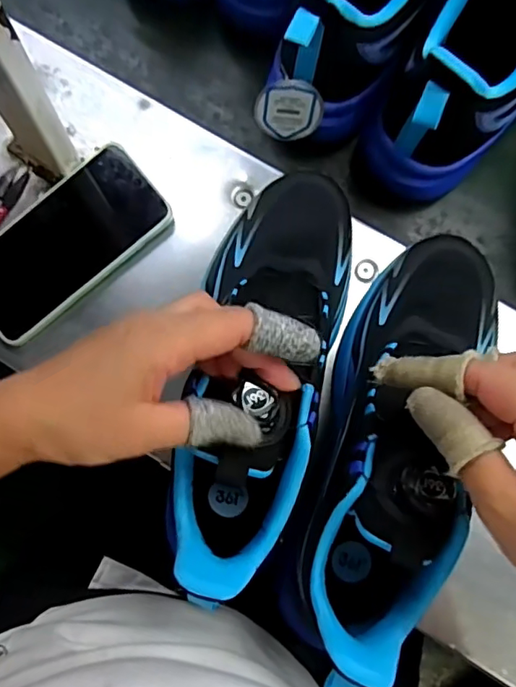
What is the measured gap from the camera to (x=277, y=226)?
366 millimetres

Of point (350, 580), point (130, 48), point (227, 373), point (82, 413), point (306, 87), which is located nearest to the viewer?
point (82, 413)

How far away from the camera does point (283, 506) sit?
0.940 feet

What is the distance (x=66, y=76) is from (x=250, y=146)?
0.511 ft

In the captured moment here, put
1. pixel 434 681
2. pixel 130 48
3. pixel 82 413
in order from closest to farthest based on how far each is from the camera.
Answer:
pixel 82 413 < pixel 130 48 < pixel 434 681

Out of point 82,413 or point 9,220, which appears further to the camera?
point 9,220

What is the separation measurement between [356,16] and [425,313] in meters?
0.184

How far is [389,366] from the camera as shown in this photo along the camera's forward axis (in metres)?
0.268

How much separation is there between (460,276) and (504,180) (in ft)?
0.509

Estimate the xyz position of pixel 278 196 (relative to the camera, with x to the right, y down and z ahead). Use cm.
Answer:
(1.2, -9.6, 37.7)

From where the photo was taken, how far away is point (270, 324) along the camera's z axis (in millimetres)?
249

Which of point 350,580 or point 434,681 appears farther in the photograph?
point 434,681

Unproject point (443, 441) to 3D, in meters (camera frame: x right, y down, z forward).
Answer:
(0.081, 0.044, 0.238)

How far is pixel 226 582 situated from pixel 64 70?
41.2 centimetres

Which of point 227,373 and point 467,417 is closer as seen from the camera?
point 467,417

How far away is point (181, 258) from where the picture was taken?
439mm

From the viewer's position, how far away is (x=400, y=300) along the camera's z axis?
35.6cm

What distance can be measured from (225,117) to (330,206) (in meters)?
0.158

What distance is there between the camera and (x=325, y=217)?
1.204 feet

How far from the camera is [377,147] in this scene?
428 mm

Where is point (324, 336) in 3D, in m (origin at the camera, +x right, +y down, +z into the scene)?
(0.038, -0.002, 0.320)

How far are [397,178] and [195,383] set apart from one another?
248 millimetres

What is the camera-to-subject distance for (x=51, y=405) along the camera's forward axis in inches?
8.48
